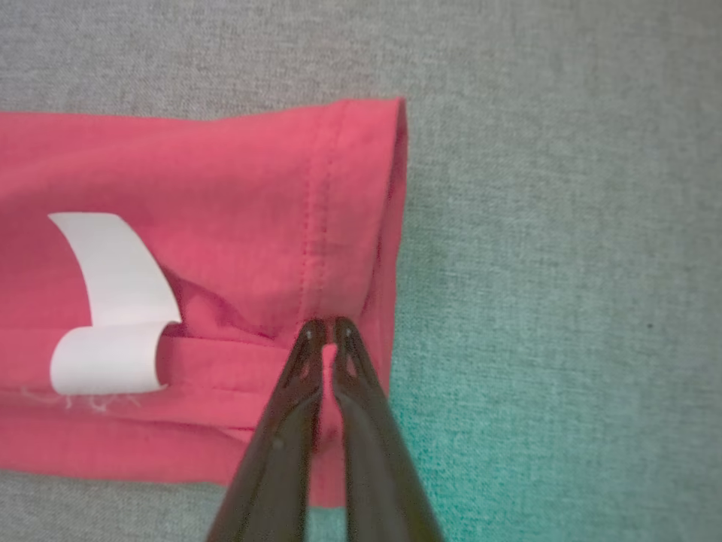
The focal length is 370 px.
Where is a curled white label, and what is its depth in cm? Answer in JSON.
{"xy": [104, 300], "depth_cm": 10.3}
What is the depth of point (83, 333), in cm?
9.3
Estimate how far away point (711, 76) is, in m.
0.111
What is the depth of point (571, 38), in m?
0.115
